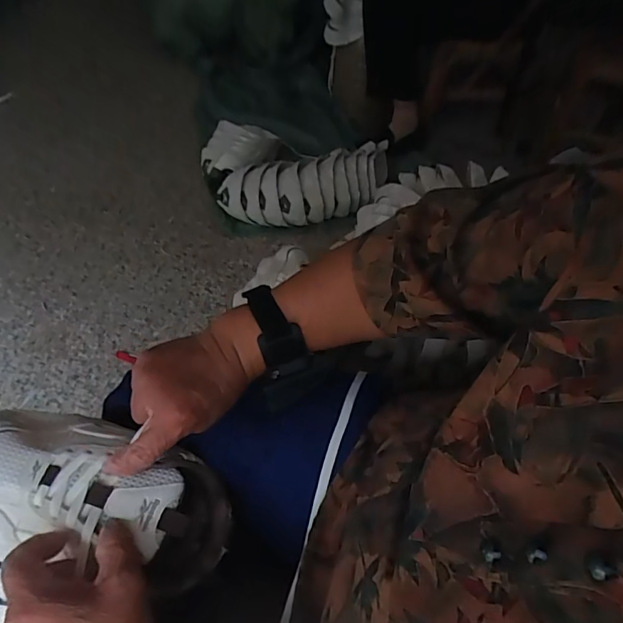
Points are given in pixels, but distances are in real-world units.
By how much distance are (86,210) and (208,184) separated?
1.073 feet

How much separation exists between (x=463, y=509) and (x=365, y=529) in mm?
100

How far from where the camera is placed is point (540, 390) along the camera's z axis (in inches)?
8.66

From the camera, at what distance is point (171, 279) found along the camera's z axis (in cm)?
108.1

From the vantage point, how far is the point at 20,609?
0.882 feet

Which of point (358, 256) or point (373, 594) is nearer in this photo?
point (373, 594)

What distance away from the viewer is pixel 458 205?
11.76 inches

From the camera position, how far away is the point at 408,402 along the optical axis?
0.418 metres

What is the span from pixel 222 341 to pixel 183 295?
0.710m

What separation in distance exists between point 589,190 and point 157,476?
34.5cm

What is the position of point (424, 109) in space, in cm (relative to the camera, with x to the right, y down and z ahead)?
(30.5, -54.5, 126.3)

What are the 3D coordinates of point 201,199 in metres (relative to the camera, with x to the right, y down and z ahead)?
(-0.288, -0.294, 1.225)

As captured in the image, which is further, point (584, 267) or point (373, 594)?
point (373, 594)

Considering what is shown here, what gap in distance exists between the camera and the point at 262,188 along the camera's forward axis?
1.076 m

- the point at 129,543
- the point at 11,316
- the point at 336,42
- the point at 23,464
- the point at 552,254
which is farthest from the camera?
the point at 336,42

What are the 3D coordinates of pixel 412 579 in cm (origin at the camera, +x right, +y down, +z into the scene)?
(5.1, 13.5, 23.5)

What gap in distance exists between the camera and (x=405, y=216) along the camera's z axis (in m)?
0.317

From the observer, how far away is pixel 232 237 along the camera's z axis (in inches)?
45.78

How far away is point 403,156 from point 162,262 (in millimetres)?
736

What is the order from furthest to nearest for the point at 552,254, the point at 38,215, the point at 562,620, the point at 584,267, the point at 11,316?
the point at 38,215
the point at 11,316
the point at 552,254
the point at 584,267
the point at 562,620

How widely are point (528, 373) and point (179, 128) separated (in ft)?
5.000

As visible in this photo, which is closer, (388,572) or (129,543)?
(388,572)

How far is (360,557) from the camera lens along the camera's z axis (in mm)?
302
